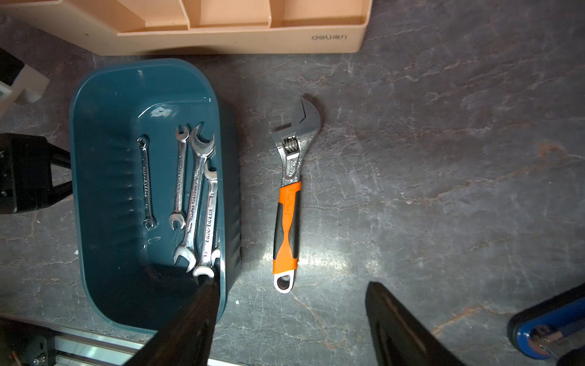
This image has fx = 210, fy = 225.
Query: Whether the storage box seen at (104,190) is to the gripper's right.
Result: Nope.
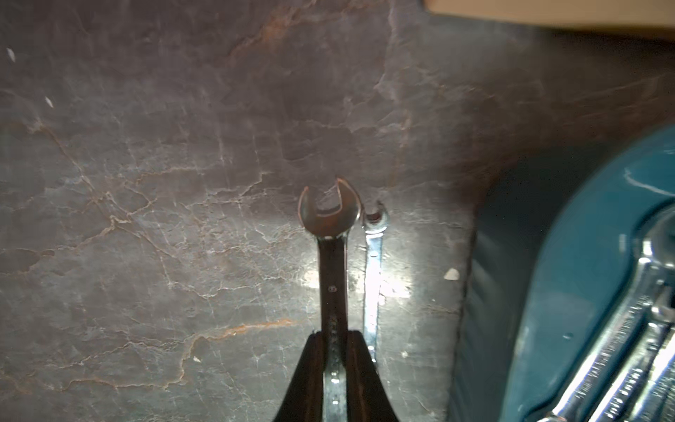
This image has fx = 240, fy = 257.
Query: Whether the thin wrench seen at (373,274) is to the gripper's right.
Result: Yep.
